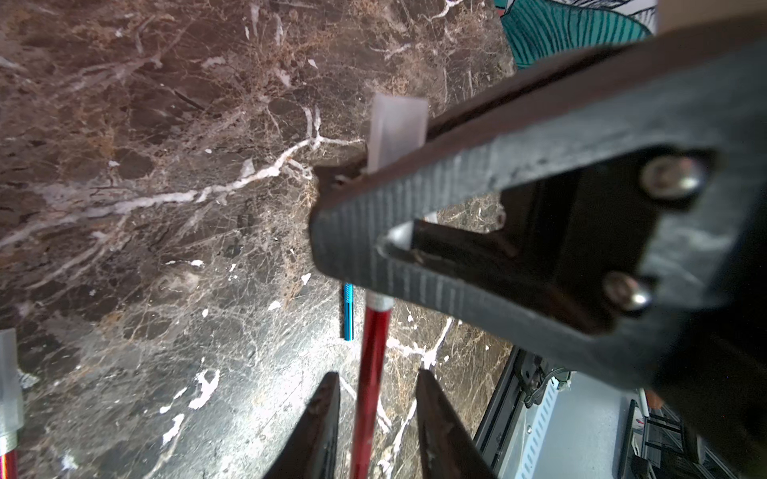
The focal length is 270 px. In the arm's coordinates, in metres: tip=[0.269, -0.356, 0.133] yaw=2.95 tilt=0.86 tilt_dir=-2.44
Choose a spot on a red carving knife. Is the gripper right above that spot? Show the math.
Red carving knife: pixel (372, 352)
Going straight down, the gripper lands at: (278, 333)
Offset right in the image ≈ -0.012 m, ignoring height (the point only appears right of the landing spot because of the viewpoint)
Offset up in the image ≈ 0.015 m, ignoring height (the point only appears below the landing spot because of the viewpoint)
Image right, in the arm's axes = (cos(yaw), sin(yaw)) = (cos(2.95), sin(2.95)) = (-0.982, 0.190)
Image up, in the arm's axes = (-sin(yaw), cos(yaw)) = (-0.190, -0.982)
Move = offset right × image right + offset up × image up = -0.012 × (-0.982, 0.190) + 0.015 × (-0.190, -0.982) = (0.009, -0.017) m
Goal = tip + move = (0.269, -0.356) + (0.009, -0.017) = (0.278, -0.373) m
Length of the move = √(0.009² + (-0.017)²) = 0.019 m
Lined up (within 0.02 m)? 0.019 < 0.02, so yes
